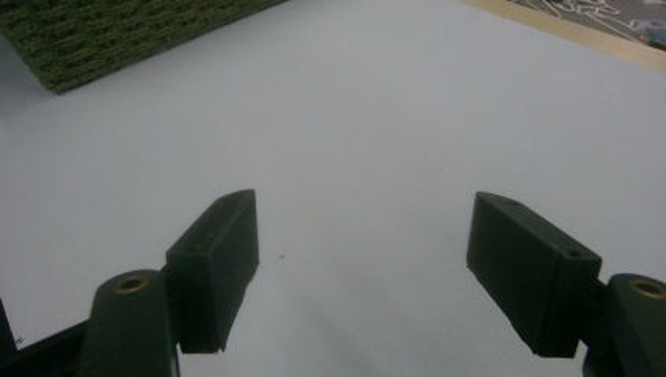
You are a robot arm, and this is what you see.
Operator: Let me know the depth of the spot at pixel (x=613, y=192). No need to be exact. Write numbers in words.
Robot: two hundred twenty-six millimetres
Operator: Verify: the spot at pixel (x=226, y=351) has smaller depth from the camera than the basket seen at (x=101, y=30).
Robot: yes
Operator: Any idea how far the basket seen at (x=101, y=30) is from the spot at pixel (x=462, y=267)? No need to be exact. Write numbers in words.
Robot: three hundred fifty-one millimetres
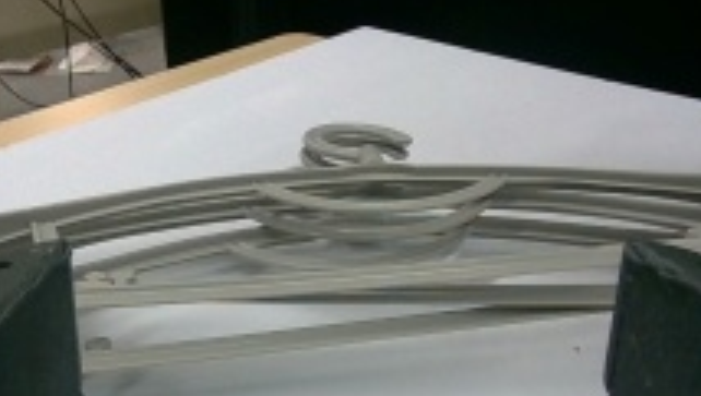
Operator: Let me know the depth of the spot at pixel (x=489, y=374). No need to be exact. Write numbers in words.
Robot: two hundred ninety millimetres
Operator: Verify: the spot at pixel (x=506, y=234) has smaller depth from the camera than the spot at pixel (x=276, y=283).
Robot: no
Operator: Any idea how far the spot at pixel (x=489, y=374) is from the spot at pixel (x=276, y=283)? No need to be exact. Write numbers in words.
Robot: ninety-four millimetres
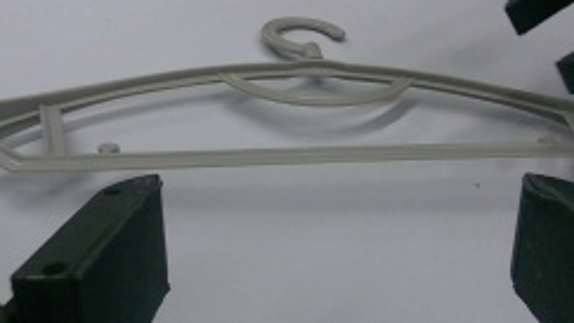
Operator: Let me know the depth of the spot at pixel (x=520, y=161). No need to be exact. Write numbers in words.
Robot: three hundred four millimetres
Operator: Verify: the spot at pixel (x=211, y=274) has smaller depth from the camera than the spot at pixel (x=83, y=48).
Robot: yes
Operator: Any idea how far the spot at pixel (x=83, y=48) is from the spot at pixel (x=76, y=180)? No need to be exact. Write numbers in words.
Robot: one hundred thirty millimetres
